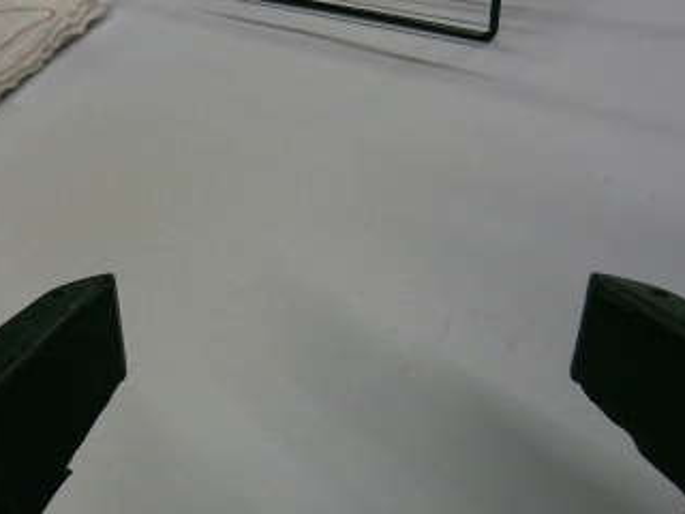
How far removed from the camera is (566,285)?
15.0 cm

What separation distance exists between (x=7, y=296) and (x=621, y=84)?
0.274m

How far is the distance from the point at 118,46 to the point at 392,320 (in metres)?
0.292

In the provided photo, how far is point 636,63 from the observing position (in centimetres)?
20.6

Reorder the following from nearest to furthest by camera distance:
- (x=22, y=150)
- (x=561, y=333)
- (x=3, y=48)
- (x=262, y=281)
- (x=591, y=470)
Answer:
(x=591, y=470) < (x=561, y=333) < (x=262, y=281) < (x=22, y=150) < (x=3, y=48)

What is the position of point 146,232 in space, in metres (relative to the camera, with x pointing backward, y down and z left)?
(-0.197, -0.011, 0.086)

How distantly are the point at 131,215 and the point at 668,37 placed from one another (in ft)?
0.816

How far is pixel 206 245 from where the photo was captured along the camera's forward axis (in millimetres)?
186

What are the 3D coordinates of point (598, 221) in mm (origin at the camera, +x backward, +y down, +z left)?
(-162, -12, -85)

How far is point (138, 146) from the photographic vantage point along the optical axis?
23.7cm

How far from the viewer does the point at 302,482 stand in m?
0.127

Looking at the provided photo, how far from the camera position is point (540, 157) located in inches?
7.23

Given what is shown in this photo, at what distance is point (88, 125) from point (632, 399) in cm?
28.3

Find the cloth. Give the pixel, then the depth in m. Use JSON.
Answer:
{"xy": [20, 50], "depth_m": 0.315}

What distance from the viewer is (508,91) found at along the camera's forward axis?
0.210 m

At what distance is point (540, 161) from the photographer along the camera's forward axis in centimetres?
18.2

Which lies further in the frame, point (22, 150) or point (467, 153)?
point (22, 150)

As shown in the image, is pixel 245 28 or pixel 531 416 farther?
pixel 245 28
